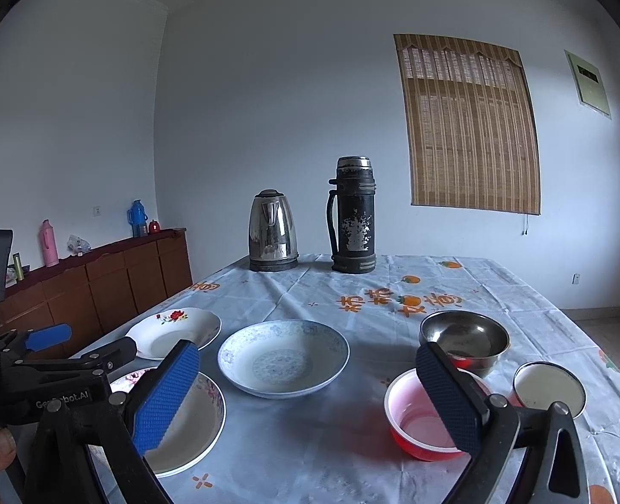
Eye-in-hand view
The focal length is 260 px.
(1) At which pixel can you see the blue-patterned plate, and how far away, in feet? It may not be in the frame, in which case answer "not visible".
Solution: x=283, y=357, 1.2 feet
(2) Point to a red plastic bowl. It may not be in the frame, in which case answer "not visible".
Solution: x=423, y=417
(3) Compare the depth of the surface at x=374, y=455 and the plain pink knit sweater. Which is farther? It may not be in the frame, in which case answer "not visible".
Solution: not visible
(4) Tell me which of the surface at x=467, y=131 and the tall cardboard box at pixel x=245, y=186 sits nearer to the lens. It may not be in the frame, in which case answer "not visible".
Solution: not visible
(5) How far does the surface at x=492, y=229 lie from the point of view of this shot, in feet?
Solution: 5.6
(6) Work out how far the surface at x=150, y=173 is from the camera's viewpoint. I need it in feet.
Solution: 8.1
